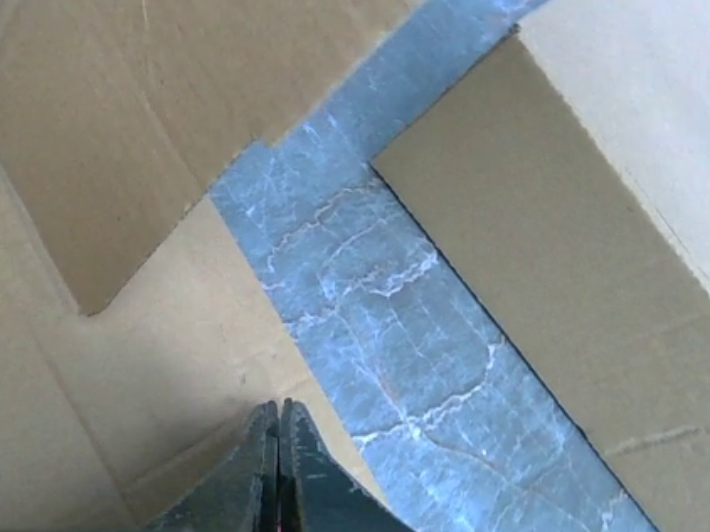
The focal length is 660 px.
(1) Relative to my fingertips, how far to the side is the cardboard at (613,177)?
Solution: right by 3.5 in
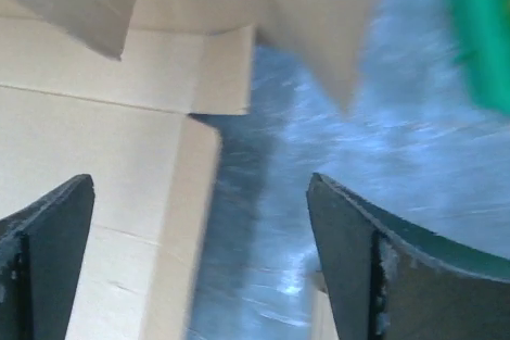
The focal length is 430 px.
(2) Relative to my fingertips, how far to the side is the cardboard at (13,109)?
Solution: left by 6.1 in
